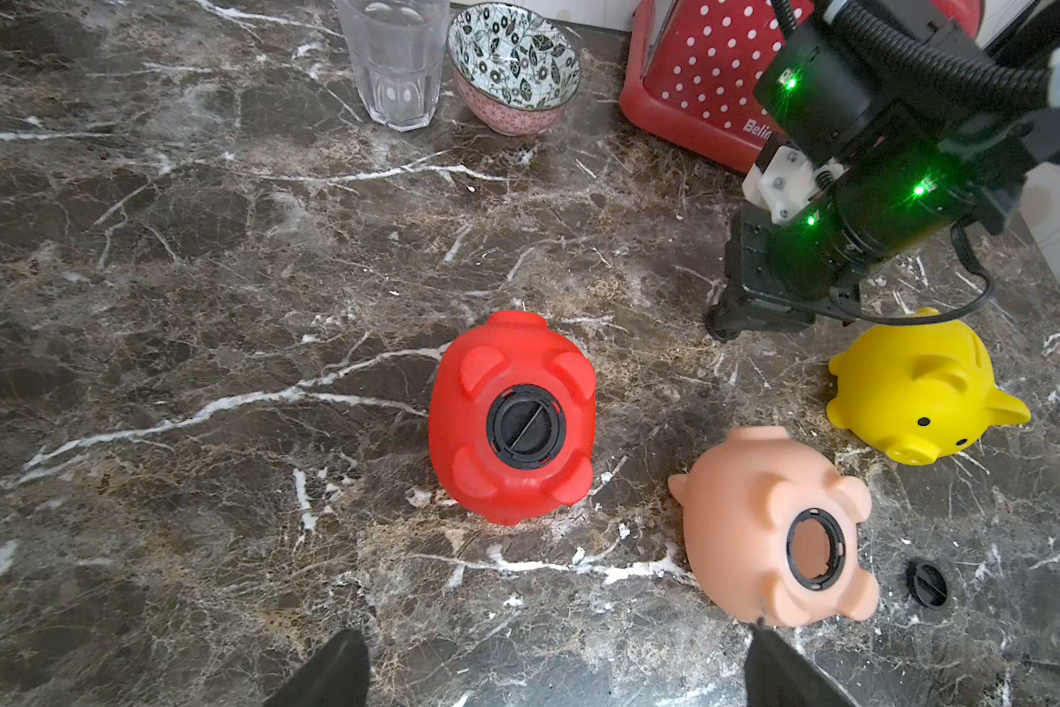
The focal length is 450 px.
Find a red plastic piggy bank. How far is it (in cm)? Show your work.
Position in the image: (514, 405)
Endpoints: (430, 415), (594, 421)
Size in the image = sqrt((594 - 430)^2 + (421 - 415)^2) = 164 px
Physical size: about 9.3 cm
Depth = focal length * physical size / size in the image = 450 * 9.3 / 164 = 25.5 cm
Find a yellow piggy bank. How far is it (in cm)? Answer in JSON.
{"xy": [919, 402], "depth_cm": 33.9}
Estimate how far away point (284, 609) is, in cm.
27.1
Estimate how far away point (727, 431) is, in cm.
38.7
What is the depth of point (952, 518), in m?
0.418
